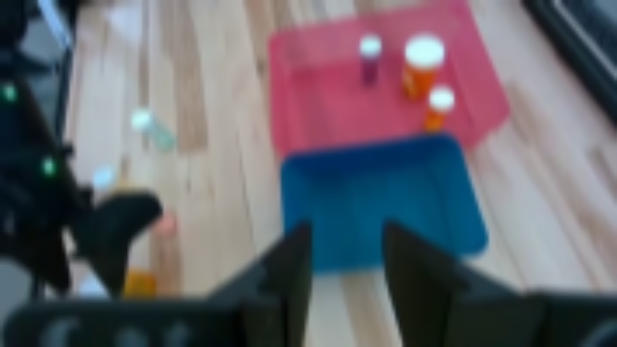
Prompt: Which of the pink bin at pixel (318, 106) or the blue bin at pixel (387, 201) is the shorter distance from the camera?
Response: the blue bin

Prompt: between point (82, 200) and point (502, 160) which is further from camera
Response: point (502, 160)

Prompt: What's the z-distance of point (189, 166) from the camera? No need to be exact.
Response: 43 centimeters

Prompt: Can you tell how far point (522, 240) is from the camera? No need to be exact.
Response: 33 centimeters

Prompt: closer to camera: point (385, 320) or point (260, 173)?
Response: point (385, 320)

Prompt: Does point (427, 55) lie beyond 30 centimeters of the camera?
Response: yes

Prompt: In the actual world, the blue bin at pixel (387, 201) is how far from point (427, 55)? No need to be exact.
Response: 18 centimeters

